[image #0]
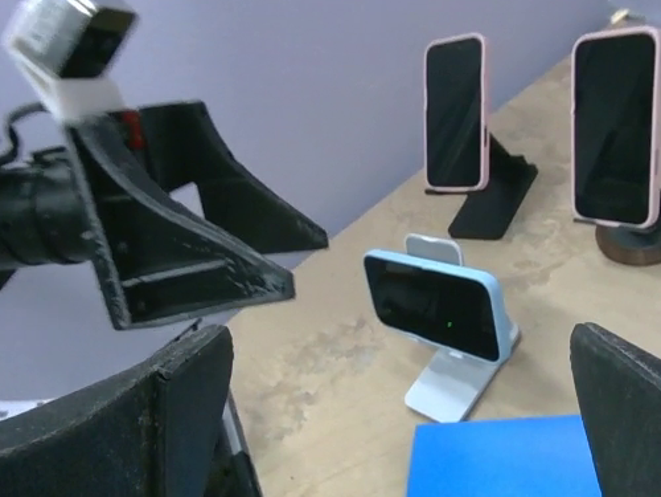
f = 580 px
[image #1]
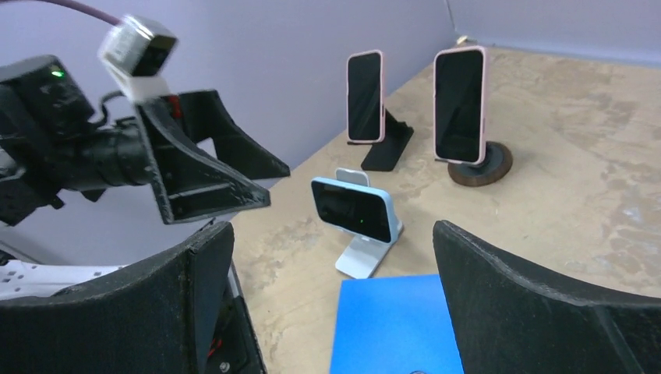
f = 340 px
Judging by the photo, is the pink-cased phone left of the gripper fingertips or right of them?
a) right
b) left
a)

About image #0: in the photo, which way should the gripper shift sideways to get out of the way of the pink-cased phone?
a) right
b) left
b)

